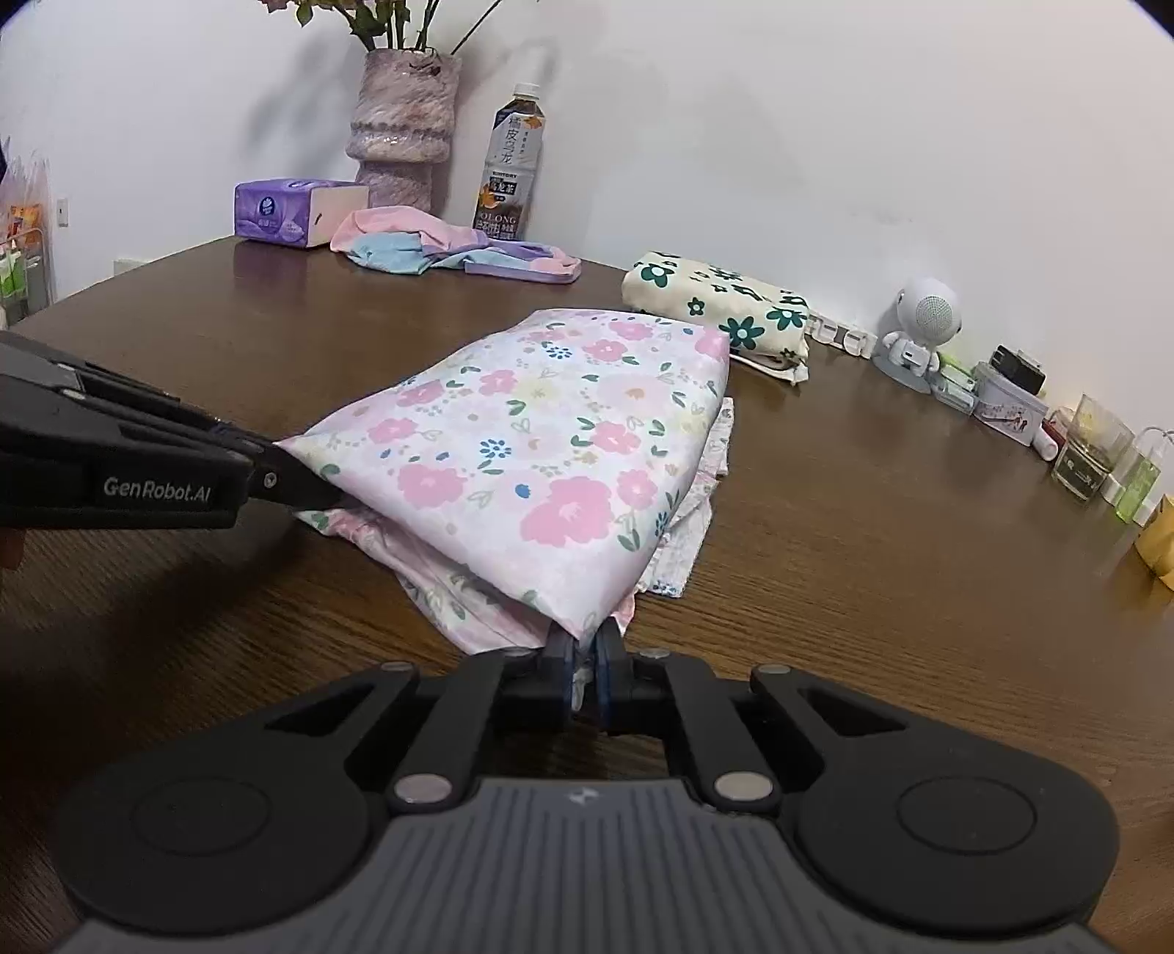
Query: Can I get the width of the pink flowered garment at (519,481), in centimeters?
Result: About 13.6 centimeters.
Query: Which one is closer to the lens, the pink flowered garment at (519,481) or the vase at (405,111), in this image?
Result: The pink flowered garment.
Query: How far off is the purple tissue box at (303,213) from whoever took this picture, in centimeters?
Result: About 45.7 centimeters.
